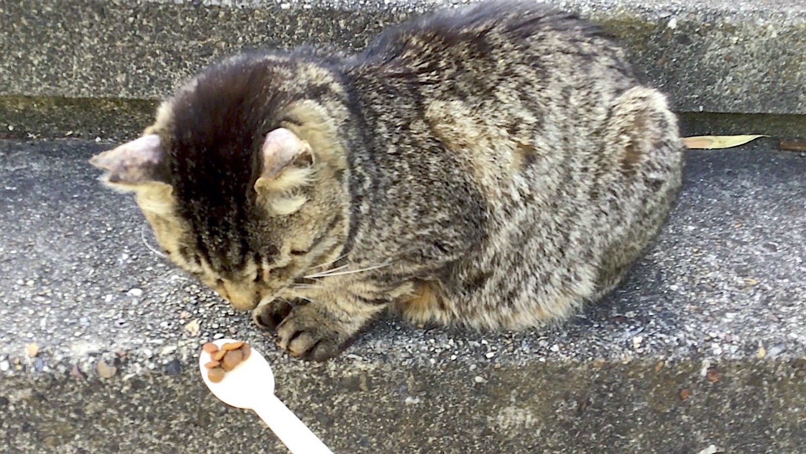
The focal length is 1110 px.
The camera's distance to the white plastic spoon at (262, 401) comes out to 49 cm.
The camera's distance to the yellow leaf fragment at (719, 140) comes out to 73 cm.
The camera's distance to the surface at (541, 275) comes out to 58 cm.
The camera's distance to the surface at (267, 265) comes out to 49 cm.
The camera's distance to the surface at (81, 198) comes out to 63 cm.
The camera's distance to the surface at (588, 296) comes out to 59 cm.
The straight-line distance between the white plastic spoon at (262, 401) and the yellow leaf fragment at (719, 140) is 38 cm.
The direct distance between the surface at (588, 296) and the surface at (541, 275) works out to 3 cm.
